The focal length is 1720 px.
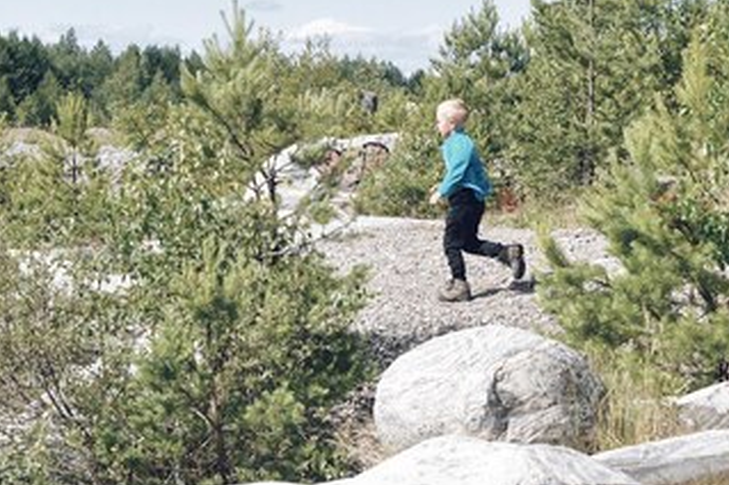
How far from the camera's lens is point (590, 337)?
14.8 metres

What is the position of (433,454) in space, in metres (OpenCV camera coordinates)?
(0.31, 0.96, 7.93)

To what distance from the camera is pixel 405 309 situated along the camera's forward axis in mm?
19206

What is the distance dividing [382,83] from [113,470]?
175 ft

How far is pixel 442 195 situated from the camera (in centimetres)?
1826

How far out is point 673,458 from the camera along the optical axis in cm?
1057

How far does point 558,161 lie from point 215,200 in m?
18.7

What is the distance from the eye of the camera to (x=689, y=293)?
1531 centimetres

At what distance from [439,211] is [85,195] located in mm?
17980

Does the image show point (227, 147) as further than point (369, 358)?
No

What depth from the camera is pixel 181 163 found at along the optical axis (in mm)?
13916

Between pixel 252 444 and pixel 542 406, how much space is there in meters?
2.23

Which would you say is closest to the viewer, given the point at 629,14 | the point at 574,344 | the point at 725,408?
the point at 725,408

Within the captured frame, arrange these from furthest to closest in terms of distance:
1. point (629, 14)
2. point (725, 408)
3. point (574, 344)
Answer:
point (629, 14), point (574, 344), point (725, 408)

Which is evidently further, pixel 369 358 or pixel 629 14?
pixel 629 14

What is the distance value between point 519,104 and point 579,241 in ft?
29.8

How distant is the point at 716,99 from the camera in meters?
14.6

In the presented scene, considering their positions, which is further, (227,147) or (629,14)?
(629,14)

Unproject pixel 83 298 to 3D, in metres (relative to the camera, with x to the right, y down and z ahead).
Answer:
(-2.10, 0.41, 13.04)

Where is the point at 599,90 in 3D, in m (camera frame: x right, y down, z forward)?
(4.37, -2.81, 31.76)

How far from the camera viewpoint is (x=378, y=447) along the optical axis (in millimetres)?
14069

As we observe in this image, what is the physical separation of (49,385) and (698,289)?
214 inches

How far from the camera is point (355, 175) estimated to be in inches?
1545
